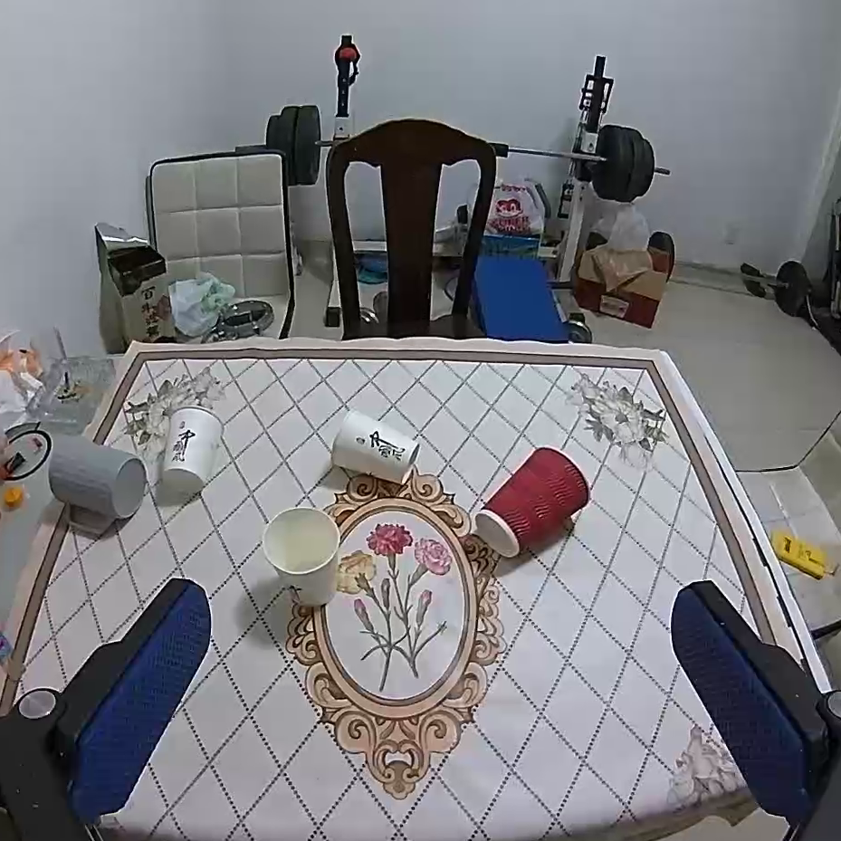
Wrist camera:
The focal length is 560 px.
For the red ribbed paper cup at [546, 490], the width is 3 inches.
